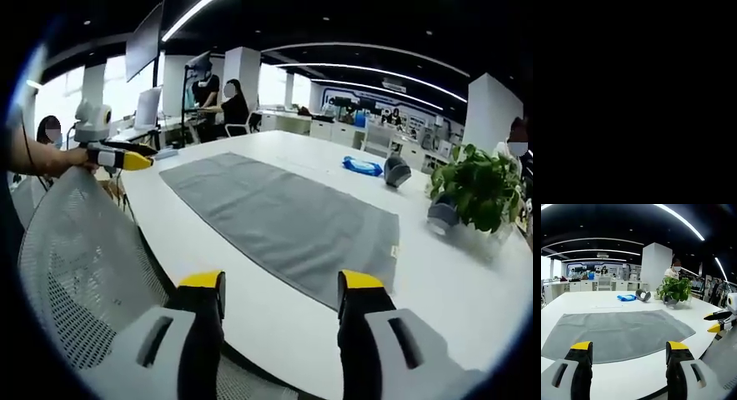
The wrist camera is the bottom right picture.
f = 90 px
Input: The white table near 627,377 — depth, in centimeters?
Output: 15.7 cm.
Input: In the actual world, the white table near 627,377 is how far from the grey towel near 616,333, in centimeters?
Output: 19.9 cm.
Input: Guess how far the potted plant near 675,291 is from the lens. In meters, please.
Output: 0.767 m.
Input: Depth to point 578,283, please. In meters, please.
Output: 2.176 m.
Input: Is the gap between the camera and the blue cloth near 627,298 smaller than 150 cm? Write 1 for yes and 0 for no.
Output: 1
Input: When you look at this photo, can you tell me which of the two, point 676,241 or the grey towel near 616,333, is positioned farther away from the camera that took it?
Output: Point 676,241.
